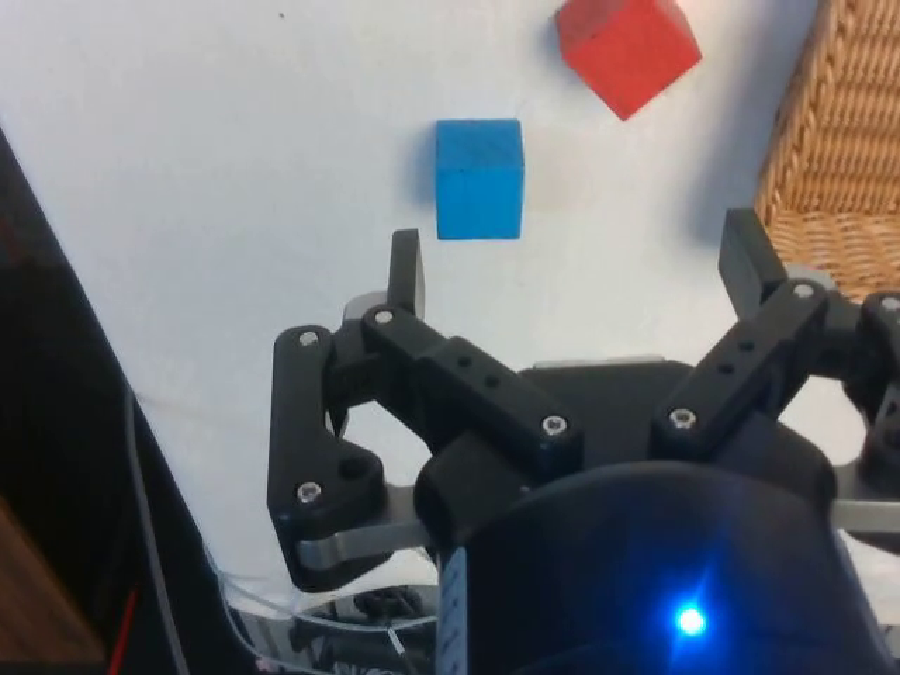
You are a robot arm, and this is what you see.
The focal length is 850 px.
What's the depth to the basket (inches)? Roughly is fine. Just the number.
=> 19
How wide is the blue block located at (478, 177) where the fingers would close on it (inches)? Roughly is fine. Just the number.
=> 2
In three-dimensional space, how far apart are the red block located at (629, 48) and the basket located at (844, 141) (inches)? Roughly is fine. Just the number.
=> 6
